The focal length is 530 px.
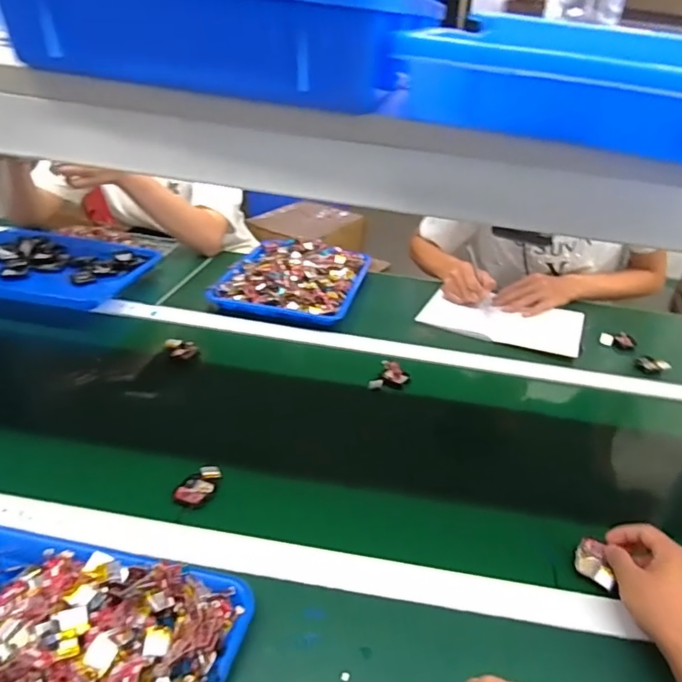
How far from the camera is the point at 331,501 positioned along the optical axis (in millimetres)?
598

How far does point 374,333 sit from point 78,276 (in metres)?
0.52

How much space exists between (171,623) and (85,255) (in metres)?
0.78

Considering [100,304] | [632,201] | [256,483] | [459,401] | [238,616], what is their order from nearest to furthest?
[632,201]
[238,616]
[256,483]
[459,401]
[100,304]

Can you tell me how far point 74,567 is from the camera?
482 millimetres

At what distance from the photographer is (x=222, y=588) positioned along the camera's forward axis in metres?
0.48

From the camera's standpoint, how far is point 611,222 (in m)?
0.34

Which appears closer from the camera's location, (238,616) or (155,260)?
(238,616)

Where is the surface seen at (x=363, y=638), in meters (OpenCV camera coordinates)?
(0.021, 0.269, 0.459)

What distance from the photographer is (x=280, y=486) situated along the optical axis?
609 mm

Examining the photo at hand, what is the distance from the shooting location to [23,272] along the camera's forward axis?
0.97m

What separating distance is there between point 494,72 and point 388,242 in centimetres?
234.2

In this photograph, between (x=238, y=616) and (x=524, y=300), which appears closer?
(x=238, y=616)

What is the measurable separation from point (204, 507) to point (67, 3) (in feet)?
1.46

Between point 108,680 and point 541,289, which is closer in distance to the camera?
point 108,680

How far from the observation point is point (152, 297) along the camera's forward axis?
3.232ft

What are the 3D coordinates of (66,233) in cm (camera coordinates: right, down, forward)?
(-52.1, -20.3, 108.4)

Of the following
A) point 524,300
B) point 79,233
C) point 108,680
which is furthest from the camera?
point 79,233

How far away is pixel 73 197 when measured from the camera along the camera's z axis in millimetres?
1271

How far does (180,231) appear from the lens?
1064mm

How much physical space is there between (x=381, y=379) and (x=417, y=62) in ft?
1.75

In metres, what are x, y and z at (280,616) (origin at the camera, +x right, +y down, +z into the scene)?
(-0.054, 0.248, 0.466)

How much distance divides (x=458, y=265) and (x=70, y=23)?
30.80 inches
